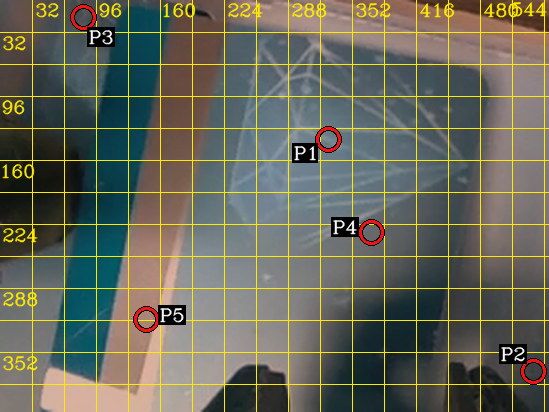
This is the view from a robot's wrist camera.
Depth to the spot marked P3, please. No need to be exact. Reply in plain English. The distance between the camera and the spot marked P3 comes out to 14 cm.
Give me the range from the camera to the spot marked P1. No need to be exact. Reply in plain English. The distance between the lens and the spot marked P1 is 10 cm.
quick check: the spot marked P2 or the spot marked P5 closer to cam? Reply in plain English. In this photo, of the spot marked P2 and the spot marked P5, the one closer to the camera is the spot marked P2.
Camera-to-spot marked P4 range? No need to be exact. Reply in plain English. From the viewpoint of this photo, the spot marked P4 is 10 cm away.
